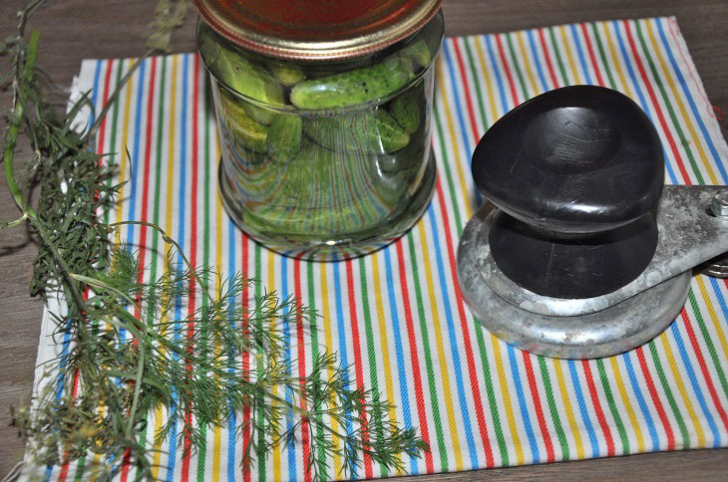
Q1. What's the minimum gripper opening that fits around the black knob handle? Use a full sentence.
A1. A gripper closing on the black knob handle needs an opening of about 69 mm.

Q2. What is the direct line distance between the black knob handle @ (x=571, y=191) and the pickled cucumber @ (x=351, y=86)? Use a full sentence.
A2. The segment joining the black knob handle @ (x=571, y=191) and the pickled cucumber @ (x=351, y=86) has a length of 94 mm.

